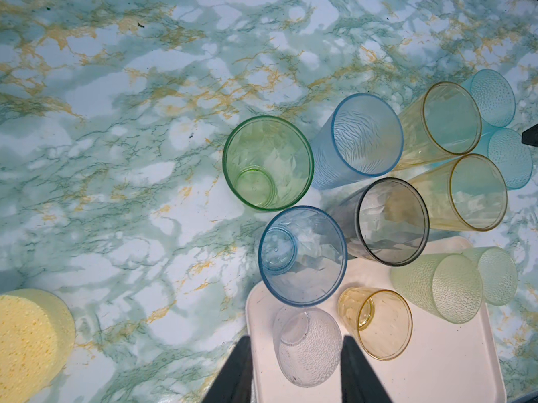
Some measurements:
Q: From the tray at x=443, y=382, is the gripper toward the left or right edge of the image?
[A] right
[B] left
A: [B] left
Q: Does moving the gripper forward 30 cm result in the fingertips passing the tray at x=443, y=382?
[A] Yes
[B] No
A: [A] Yes
